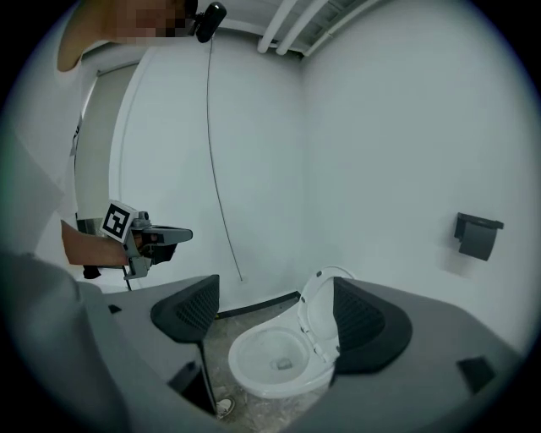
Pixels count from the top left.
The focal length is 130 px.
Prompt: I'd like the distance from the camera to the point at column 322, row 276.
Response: Roughly 22.7 inches

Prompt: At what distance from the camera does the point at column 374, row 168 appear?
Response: Roughly 22.3 inches

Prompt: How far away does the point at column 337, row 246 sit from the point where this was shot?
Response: Roughly 33.1 inches

